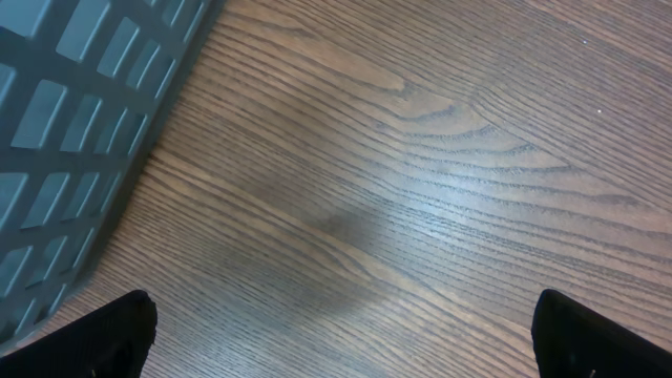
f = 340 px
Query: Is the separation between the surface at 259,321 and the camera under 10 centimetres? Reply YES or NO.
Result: NO.
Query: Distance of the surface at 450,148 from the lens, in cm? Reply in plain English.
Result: The depth is 24.1 centimetres.
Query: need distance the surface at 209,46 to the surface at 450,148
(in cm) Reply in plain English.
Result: Close to 18.6 centimetres.
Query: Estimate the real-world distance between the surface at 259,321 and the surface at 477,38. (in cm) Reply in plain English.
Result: 25.4 centimetres or so.
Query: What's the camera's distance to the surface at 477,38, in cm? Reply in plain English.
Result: About 24.1 centimetres from the camera.
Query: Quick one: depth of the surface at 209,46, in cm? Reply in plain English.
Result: The depth is 24.1 centimetres.
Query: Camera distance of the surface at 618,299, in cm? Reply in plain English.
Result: Depth: 24.2 centimetres.
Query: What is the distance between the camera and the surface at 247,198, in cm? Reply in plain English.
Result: Depth: 24.1 centimetres.
